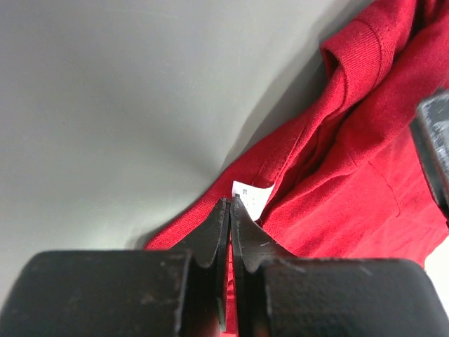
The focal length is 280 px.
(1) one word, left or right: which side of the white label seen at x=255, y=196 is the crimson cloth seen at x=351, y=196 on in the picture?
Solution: Right.
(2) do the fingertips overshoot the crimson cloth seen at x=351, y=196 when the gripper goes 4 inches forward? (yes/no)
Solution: Yes.
